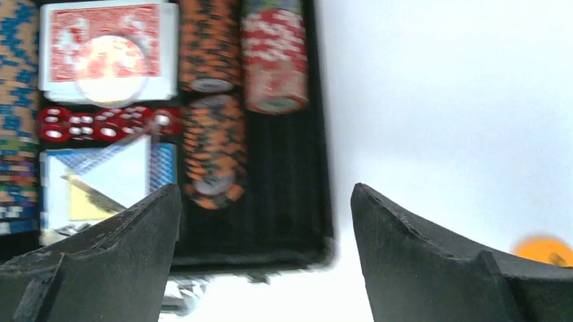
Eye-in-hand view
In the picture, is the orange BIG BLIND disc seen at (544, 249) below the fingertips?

yes

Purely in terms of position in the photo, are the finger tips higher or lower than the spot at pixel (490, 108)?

lower

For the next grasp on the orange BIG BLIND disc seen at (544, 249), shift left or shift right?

right

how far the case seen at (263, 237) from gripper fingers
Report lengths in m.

0.096 m

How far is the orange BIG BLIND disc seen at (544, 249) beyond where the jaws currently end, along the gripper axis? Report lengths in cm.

1.8 cm

